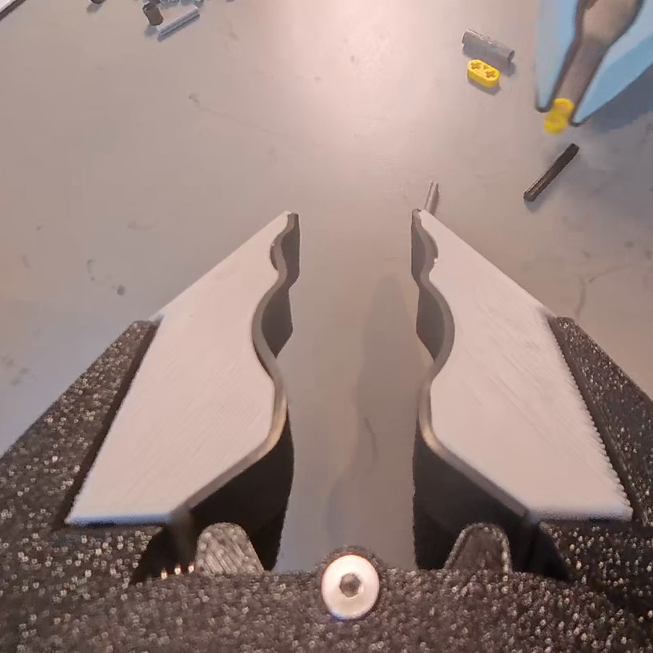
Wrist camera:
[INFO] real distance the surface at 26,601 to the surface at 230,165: 7.1 inches
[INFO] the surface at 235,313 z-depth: 3.9 inches
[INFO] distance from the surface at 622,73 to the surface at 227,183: 6.1 inches
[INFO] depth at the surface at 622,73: 6.2 inches
